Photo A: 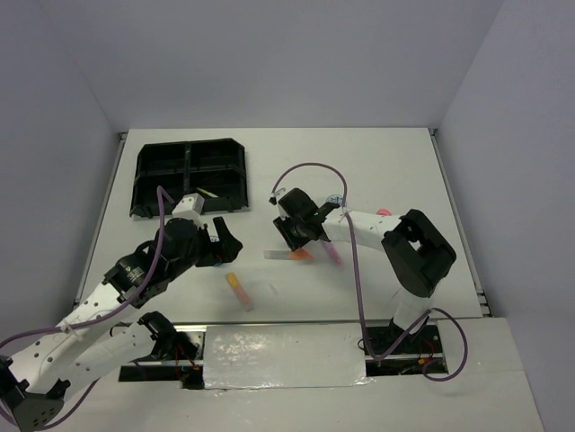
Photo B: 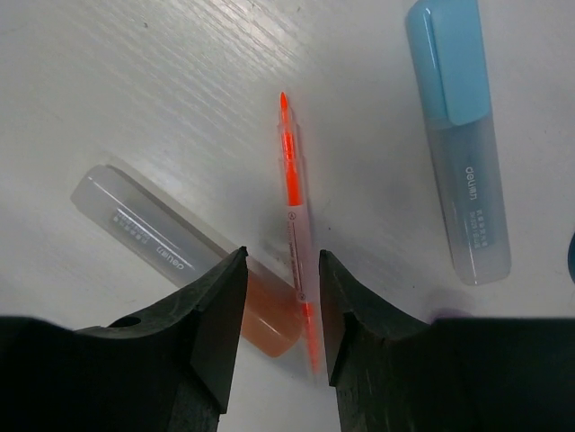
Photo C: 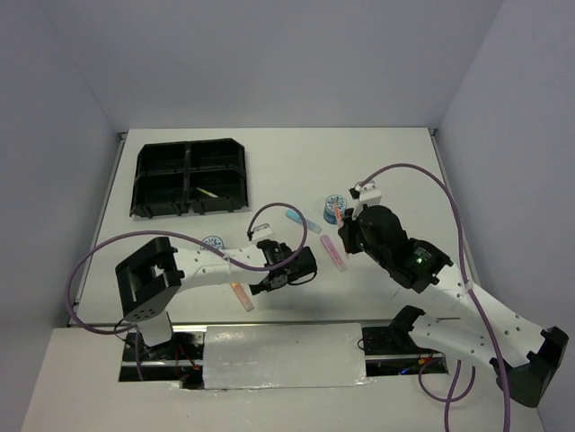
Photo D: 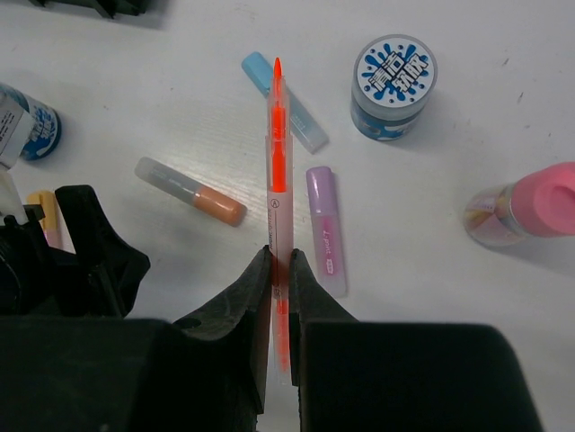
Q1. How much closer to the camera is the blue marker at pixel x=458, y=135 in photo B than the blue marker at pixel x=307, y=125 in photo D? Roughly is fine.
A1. 0.20 meters

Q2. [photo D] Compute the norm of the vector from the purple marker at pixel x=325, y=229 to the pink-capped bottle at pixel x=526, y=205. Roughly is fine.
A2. 0.16 meters

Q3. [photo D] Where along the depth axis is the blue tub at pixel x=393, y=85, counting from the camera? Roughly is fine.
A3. 0.27 meters

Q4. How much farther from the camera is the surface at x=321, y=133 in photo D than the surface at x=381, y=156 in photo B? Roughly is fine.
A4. 0.19 meters

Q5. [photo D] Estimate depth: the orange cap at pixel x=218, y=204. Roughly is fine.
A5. 0.33 meters

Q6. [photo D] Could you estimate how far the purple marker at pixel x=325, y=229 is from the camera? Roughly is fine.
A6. 0.32 meters

